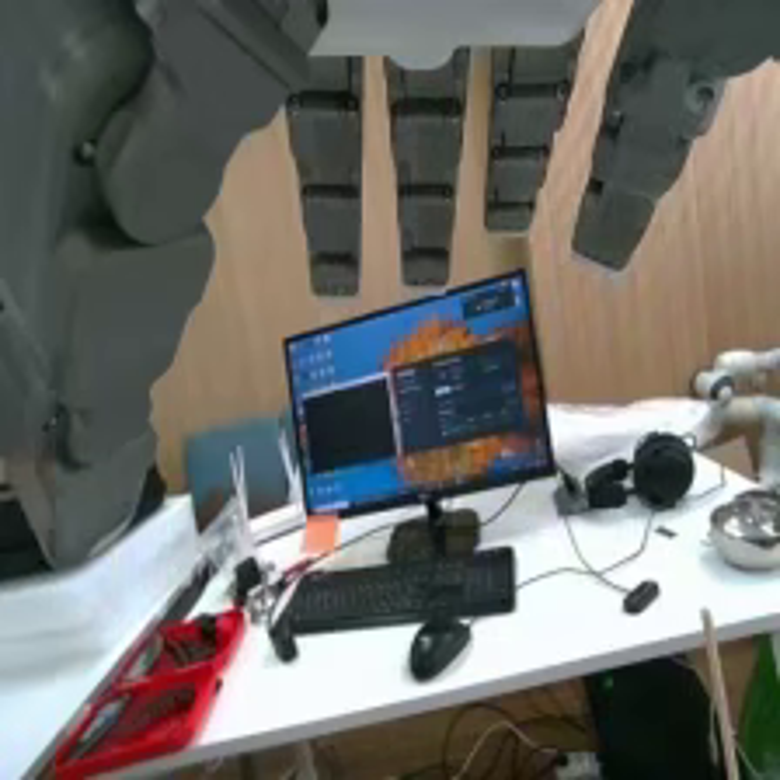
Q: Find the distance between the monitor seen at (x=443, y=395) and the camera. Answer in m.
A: 1.019 m
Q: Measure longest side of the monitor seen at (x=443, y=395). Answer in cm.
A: 54.5 cm
